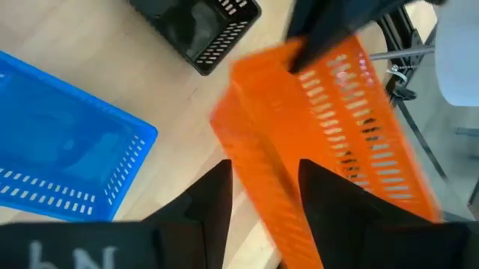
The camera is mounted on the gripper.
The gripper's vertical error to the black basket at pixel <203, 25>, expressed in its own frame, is 7.8 cm up.
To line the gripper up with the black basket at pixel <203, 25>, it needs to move 5.8 cm to the left.
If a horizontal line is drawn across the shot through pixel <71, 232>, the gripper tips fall above it.
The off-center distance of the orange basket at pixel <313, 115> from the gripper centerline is 4.7 cm to the right.
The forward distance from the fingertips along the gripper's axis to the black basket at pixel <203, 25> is 24.9 cm.
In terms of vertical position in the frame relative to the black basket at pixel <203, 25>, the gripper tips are further down.
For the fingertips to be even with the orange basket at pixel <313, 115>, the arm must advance 8.6 cm.
